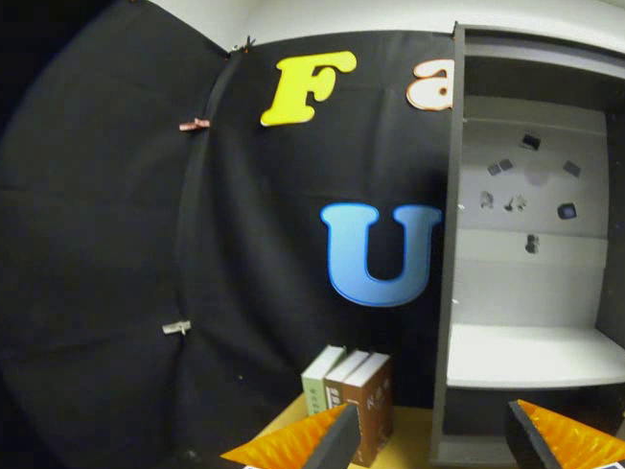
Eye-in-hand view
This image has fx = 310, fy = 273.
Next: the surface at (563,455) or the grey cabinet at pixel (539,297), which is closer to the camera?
Closer: the surface at (563,455)
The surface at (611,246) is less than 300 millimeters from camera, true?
No.
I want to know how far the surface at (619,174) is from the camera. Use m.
Approximately 0.395 meters.
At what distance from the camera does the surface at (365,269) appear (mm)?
Looks like 832 millimeters.
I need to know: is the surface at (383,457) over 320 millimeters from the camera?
Yes.
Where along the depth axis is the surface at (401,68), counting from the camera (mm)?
Looks like 798 millimeters.
